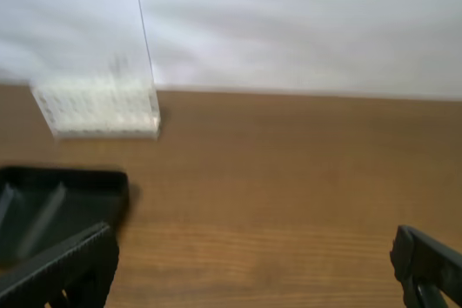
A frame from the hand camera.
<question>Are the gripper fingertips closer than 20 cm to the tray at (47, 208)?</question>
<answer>no</answer>
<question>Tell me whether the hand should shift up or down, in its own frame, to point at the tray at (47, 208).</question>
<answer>down</answer>
